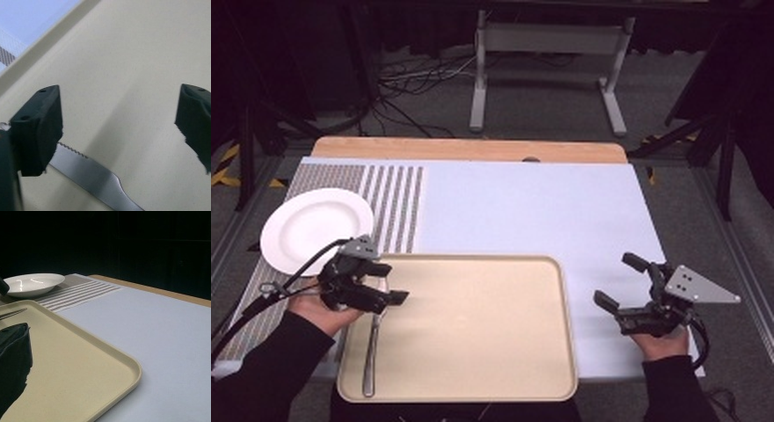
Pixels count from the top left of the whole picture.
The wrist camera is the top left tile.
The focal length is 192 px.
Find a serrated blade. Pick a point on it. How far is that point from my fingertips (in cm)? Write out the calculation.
Where the fingertips would meet: pixel (123, 108), depth ~ 11.2 cm
Serrated blade: pixel (73, 156), depth ~ 14.5 cm
Forward = object depth - fingertip depth = 14.5 - 11.2 = 3.3 cm
Right of the fingertips ~ -3.5 cm
Down from the fingertips ~ 3.6 cm
Total distance = sqrt(forward**2 + right**2 + down**2) = sqrt(3.3**2 + (-3.5)**2 + 3.6**2) = 6.0 cm
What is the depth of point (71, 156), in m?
0.144
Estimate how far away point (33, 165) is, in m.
0.076
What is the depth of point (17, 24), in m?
0.182
